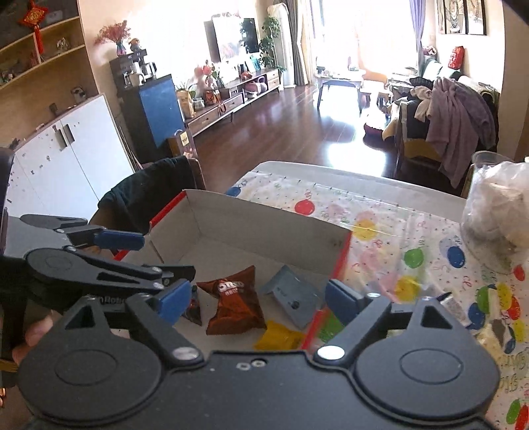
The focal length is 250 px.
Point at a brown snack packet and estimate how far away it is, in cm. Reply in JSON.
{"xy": [233, 306], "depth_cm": 29.7}
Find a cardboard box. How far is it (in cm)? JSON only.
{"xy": [264, 228], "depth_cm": 36.6}
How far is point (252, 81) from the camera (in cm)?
329.2
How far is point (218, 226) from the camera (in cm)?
42.0
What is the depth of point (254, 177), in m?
0.598
